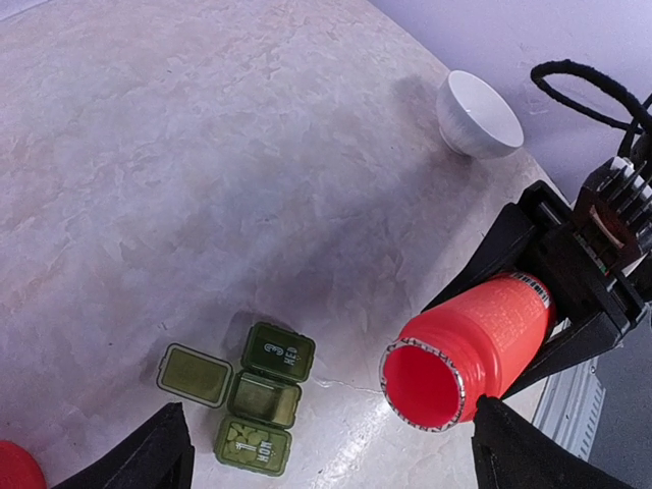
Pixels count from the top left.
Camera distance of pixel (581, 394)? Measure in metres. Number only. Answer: 0.332
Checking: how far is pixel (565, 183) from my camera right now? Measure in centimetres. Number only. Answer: 56.8
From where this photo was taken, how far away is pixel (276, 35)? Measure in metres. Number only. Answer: 0.375
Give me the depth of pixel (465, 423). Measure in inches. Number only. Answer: 10.2
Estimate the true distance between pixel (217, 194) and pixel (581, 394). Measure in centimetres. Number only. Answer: 45.1
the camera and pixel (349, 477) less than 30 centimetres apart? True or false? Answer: True.
